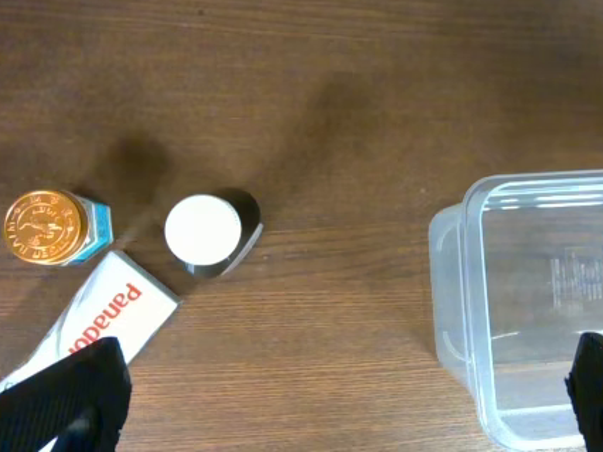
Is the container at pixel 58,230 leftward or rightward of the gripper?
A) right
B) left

B

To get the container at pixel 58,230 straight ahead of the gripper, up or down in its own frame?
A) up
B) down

B

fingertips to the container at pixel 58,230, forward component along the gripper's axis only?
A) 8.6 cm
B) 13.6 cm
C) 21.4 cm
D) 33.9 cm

B

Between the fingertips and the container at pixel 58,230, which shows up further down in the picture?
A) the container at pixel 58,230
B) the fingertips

B

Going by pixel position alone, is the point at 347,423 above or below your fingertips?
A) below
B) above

A

